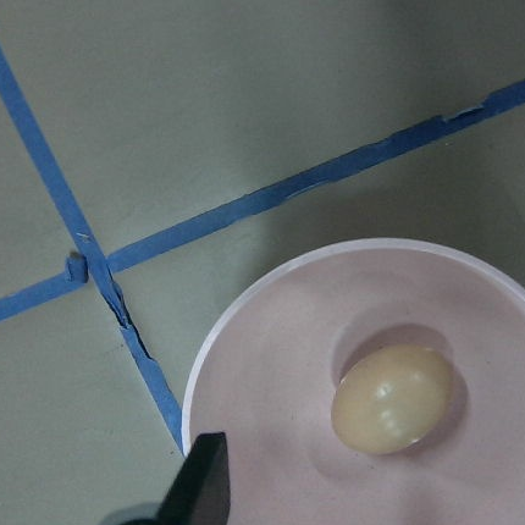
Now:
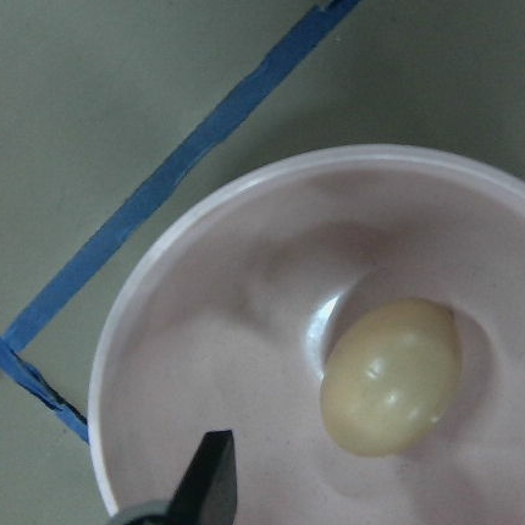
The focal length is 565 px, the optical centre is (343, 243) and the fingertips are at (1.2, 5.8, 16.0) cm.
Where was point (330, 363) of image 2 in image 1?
[352, 371]
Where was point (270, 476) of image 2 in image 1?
[272, 439]
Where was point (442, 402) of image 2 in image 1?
[423, 430]
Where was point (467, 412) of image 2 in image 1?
[431, 444]
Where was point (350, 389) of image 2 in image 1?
[361, 397]
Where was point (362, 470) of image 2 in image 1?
[338, 457]
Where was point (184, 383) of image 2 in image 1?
[245, 348]
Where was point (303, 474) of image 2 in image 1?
[295, 445]
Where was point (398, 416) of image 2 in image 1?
[387, 429]
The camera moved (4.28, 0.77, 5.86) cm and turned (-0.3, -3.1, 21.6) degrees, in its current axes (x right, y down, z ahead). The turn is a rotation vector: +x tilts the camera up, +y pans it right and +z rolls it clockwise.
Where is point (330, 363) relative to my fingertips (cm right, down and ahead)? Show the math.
Match in image 1: (352, 371)
Lens distortion: small
With the camera's turn undone = (352, 371) rotated by (0.3, 3.1, -21.6) degrees = (428, 350)
Shift in x = 428 - 330 = 98 px
Pixels from centre = 428 - 343 = 85 px
Depth = (focal length * move right - pixels from centre * move ahead) / shift = (565 * 4.28 - 85 * 5.86) / 98 = (2418.2 - 498.1) / 98 = 1920.1 / 98 = 19.6 cm
Right of the camera = (x - centre x) * depth / focal length = (330 - 343) * 19.6 / 565 = -0.5 cm
Down from the camera = (y - centre y) * depth / focal length = (363 - 243) * 19.6 / 565 = 4.2 cm
Offset = (right, down, depth) - fingertips = (-0.5, 4.2, 19.6) - (1.2, 5.8, 16.0) = (-1.7, -1.6, 3.6) cm
Is that point where the fingertips would close? no
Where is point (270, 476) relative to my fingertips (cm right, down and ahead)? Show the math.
Match in image 1: (272, 439)
Lens distortion: small
With the camera's turn undone = (272, 439) rotated by (0.3, 3.1, -21.6) degrees = (378, 442)
Shift in x = 378 - 270 = 108 px
Pixels from centre = 378 - 343 = 35 px
Depth = (focal length * move right - pixels from centre * move ahead) / shift = (565 * 4.28 - 35 * 5.86) / 108 = (2418.2 - 205.1) / 108 = 2213.1 / 108 = 20.5 cm
Right of the camera = (x - centre x) * depth / focal length = (270 - 343) * 20.5 / 565 = -2.6 cm
Down from the camera = (y - centre y) * depth / focal length = (476 - 243) * 20.5 / 565 = 8.5 cm
Offset = (right, down, depth) - fingertips = (-2.6, 8.5, 20.5) - (1.2, 5.8, 16.0) = (-3.8, 2.7, 4.5) cm
Is that point where the fingertips would close? no
